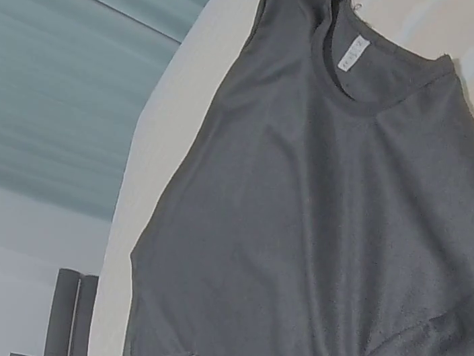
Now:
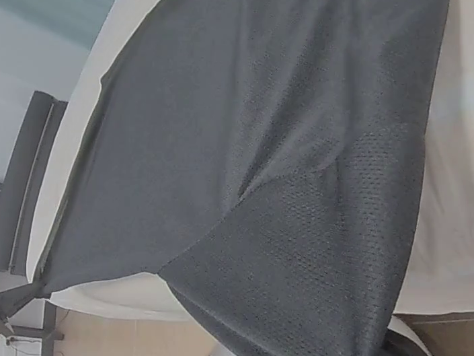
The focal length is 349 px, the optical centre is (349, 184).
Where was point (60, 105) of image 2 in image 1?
[89, 280]
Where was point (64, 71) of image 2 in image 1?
[84, 246]
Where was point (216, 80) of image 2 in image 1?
[275, 309]
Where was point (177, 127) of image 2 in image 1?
out of view
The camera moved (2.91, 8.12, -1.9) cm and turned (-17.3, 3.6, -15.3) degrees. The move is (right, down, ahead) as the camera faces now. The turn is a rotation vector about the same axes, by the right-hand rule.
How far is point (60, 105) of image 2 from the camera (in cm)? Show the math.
In image 1: (89, 280)
Lens distortion: too large to triangulate
Depth ≈ 190.3 cm
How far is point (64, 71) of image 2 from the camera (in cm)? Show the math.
In image 1: (84, 246)
Lens distortion: too large to triangulate
Depth ≈ 199.3 cm
